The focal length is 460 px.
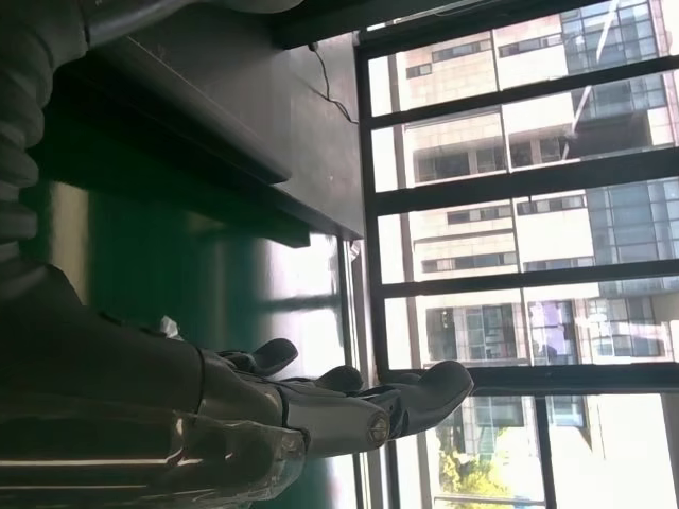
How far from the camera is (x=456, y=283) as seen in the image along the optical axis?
293.3 cm

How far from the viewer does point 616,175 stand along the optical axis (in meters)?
2.603

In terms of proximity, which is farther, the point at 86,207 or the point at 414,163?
the point at 414,163

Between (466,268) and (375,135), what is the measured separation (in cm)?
118.6

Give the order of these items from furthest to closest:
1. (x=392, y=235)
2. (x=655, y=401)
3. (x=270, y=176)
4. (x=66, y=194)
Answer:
(x=392, y=235) > (x=655, y=401) > (x=270, y=176) > (x=66, y=194)

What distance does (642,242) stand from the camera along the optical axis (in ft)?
8.178

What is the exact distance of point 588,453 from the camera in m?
2.398

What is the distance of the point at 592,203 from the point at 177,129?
2801 millimetres

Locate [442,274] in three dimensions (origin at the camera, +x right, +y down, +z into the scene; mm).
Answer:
(678, 129, 2982)

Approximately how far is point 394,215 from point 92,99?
291.3 cm

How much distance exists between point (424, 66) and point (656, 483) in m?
2.894

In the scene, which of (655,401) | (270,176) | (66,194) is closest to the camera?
(66,194)

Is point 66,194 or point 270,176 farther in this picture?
point 270,176

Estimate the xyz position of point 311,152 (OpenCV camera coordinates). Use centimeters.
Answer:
(-3.9, -14.2, 63.6)

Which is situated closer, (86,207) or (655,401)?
(86,207)

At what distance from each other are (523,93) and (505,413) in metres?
2.004

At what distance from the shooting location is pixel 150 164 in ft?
1.333

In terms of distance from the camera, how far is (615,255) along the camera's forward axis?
2545 mm

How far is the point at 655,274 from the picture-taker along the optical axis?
2.433 m

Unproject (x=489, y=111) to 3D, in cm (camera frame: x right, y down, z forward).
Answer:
(99.6, -94.5, 301.2)

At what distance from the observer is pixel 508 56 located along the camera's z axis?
3.017 metres

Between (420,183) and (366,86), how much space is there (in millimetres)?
852

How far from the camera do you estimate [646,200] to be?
251.4cm
